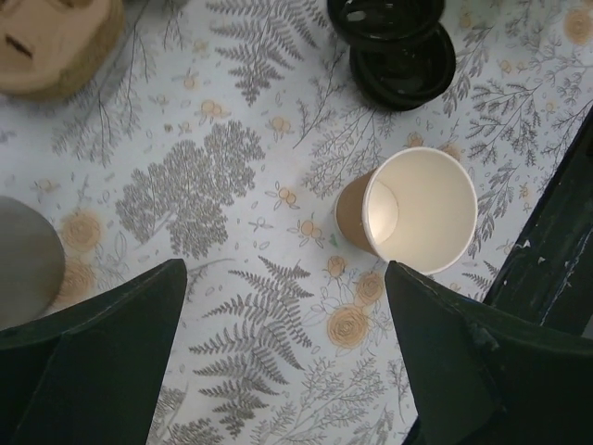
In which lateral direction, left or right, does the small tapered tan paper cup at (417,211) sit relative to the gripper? right
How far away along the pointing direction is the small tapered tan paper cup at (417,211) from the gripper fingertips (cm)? 13.0
